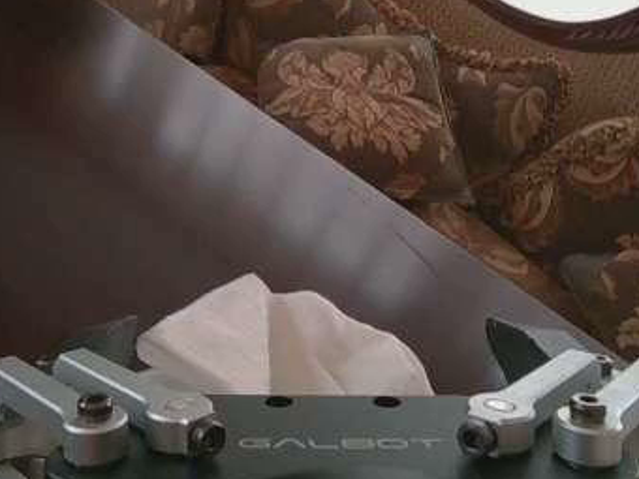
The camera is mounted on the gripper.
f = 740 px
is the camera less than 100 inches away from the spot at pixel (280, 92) yes
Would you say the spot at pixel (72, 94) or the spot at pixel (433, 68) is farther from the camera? spot at pixel (433, 68)
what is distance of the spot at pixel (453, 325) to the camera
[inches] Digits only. 13.0
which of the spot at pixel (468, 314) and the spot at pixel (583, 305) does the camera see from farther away spot at pixel (583, 305)
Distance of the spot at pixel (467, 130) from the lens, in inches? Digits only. 52.2
